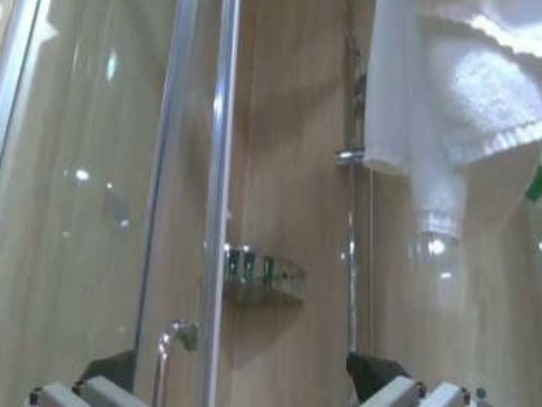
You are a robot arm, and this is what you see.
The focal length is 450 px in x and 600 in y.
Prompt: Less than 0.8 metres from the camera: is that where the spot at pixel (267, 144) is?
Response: Nope

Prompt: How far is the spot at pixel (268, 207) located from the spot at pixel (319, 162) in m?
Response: 0.19

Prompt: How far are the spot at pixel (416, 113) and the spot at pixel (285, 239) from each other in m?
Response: 0.91

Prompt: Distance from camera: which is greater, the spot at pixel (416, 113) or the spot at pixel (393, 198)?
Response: spot at pixel (393, 198)

